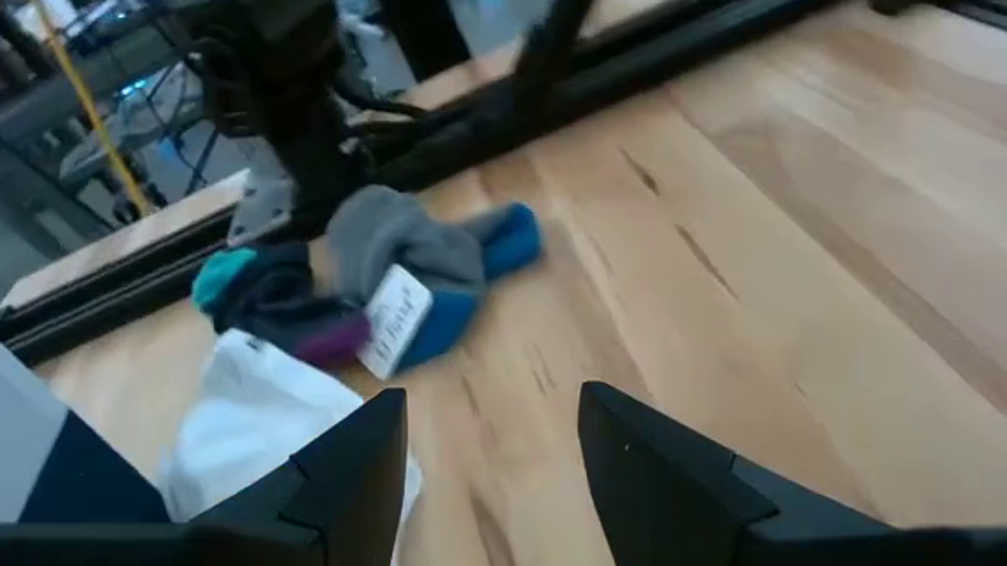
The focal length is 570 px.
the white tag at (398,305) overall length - 4.9 centimeters
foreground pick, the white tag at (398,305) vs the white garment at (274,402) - the white garment
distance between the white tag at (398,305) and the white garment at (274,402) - 7.3 centimeters
